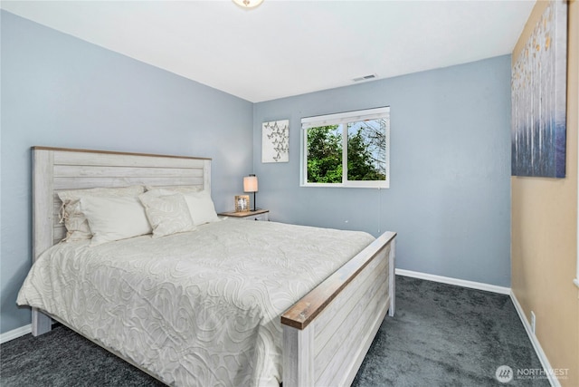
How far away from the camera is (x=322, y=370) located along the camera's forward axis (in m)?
1.19

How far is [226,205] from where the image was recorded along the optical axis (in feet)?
13.1

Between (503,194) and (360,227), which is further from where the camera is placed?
(360,227)

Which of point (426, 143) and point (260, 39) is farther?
point (426, 143)

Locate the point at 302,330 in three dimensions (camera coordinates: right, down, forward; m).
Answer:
(0.05, 0.49, 0.96)

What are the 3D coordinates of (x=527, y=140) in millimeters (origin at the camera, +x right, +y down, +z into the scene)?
(1788, -400, 2023)

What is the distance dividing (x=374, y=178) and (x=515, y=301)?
1.88 metres

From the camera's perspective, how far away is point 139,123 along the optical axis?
289 cm

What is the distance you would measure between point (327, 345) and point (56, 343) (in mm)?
2122

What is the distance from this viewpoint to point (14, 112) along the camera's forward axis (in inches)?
81.1

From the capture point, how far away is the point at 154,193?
2.55 m

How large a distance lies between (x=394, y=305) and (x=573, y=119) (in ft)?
5.96

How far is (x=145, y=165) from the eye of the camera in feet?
9.35

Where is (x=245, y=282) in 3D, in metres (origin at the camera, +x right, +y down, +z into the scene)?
(-0.21, 0.42, 1.26)

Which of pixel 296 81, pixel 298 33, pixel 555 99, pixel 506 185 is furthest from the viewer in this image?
pixel 296 81

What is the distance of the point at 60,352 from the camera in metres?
1.91

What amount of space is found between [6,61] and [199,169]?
186 centimetres

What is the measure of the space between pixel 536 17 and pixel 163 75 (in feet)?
11.2

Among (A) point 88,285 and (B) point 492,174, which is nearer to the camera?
(A) point 88,285

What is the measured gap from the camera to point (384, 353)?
6.10ft

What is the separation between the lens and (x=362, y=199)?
3.63m

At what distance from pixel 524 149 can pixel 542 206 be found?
21.7 inches

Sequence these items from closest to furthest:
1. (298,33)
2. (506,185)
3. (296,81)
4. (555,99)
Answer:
(555,99)
(298,33)
(506,185)
(296,81)
